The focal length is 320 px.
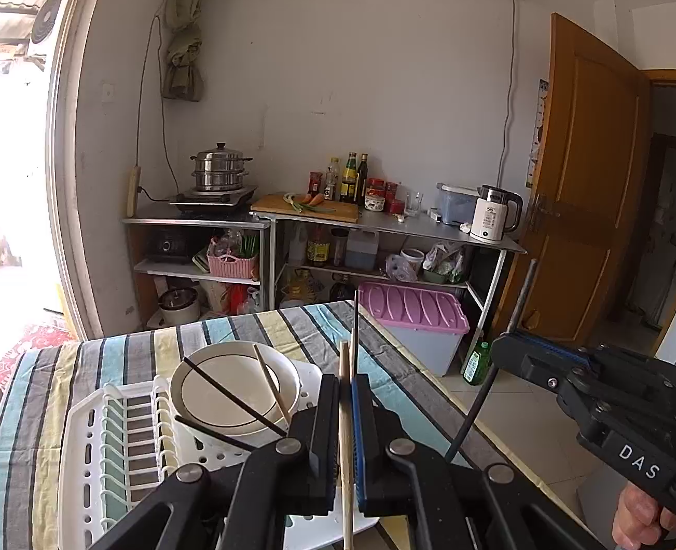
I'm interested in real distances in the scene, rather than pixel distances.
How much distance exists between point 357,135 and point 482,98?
71.9 cm

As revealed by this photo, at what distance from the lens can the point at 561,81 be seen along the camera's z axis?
987 millimetres

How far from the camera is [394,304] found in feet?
4.94

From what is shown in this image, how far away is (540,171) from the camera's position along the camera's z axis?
1.19 meters

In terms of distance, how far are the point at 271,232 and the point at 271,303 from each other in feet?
1.15

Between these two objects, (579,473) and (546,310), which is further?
(546,310)

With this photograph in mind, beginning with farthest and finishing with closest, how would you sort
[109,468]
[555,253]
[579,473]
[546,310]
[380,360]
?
[546,310] > [555,253] > [579,473] > [380,360] > [109,468]

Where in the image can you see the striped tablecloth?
(40,379)

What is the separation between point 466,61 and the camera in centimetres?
132.4

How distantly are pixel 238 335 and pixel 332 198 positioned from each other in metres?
1.19

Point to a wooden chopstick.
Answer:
(346,457)

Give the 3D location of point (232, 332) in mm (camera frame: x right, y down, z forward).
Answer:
(-191, 101, 549)

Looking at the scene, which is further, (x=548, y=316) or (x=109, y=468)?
(x=548, y=316)

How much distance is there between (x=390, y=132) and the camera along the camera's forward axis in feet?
5.00

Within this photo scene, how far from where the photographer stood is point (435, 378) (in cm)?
49.2

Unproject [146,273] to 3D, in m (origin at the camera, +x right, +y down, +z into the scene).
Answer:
(-0.977, -0.023, 1.416)

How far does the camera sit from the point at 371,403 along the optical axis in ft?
0.31

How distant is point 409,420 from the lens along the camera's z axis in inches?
16.11

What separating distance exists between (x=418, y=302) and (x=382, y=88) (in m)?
1.13
